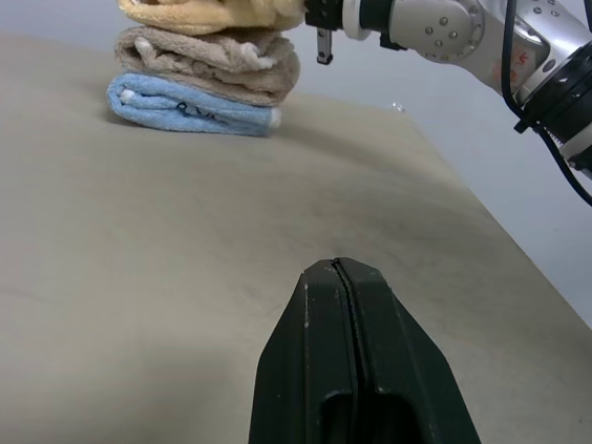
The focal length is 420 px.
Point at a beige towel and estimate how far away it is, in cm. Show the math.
Pixel: (191, 11)
Endpoints: (123, 10), (302, 10)
Apparent size = 302 - 123 = 179 px
Actual size: about 15.2 cm
Depth = focal length * actual size / apparent size = 420 * 15.2 / 179 = 35.7 cm
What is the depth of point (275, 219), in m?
0.28
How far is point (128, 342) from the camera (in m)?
0.17
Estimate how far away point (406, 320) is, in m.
0.07
